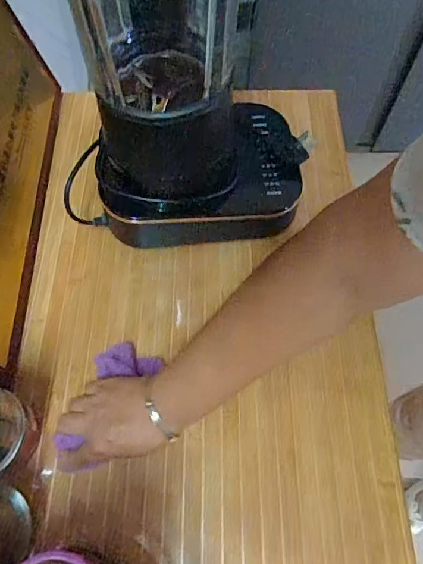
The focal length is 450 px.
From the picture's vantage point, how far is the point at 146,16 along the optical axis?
45.2cm

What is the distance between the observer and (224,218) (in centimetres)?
54.5

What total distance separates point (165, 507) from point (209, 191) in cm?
35.1

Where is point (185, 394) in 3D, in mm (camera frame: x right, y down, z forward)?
(-26, 100, 417)

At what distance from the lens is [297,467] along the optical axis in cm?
50.8

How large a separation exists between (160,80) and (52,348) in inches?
14.03

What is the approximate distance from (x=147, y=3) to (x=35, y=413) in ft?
1.476

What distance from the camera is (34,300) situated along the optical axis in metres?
0.589

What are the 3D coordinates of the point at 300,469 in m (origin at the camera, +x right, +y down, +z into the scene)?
(0.094, 0.200, 0.507)

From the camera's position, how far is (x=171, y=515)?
1.569 ft

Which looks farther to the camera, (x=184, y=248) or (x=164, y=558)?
(x=184, y=248)

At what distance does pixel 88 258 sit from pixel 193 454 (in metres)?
0.278

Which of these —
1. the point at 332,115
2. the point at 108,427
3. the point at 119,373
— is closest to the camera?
the point at 108,427

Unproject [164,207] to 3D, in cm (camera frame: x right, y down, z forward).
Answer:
(-5.7, -8.9, 52.3)

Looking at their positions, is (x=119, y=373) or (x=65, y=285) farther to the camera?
(x=65, y=285)

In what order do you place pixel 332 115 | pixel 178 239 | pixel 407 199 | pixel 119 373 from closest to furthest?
pixel 407 199 < pixel 119 373 < pixel 178 239 < pixel 332 115

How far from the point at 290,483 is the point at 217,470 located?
3.08 inches

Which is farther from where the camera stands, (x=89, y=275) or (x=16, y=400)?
(x=89, y=275)

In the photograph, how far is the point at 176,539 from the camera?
1.538 feet

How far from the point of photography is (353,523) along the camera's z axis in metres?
0.486

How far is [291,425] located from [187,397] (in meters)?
0.159

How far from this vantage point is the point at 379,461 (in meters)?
0.505

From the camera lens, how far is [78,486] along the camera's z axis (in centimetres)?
47.8
